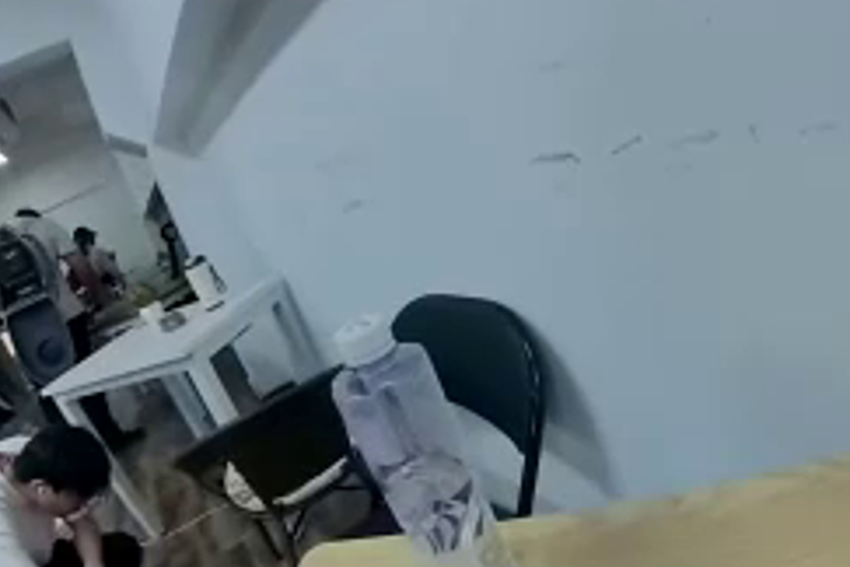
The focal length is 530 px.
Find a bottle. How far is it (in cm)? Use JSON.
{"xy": [397, 414], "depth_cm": 31.1}
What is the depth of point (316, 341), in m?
1.862
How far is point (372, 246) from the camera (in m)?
1.091
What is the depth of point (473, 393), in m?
0.827
